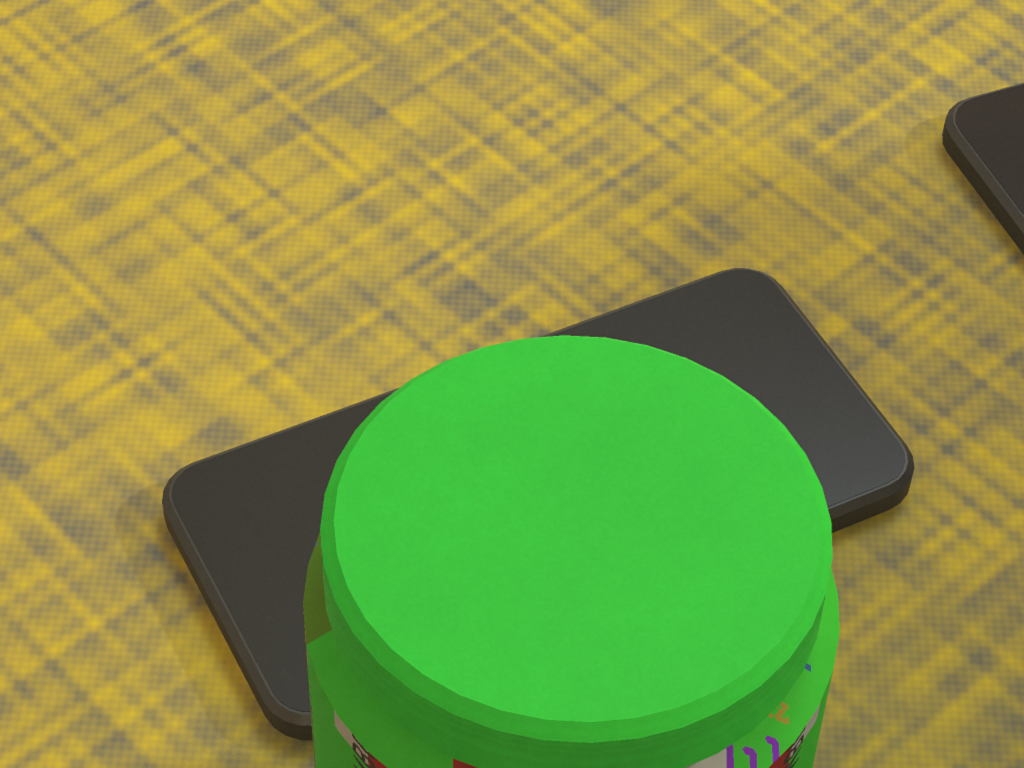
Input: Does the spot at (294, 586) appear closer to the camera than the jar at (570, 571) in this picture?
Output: nope
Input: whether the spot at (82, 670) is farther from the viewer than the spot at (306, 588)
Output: yep
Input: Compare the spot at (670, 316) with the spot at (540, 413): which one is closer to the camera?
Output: the spot at (540, 413)
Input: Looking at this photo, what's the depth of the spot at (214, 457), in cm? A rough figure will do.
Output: approx. 50 cm
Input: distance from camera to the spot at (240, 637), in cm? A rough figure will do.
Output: approx. 47 cm
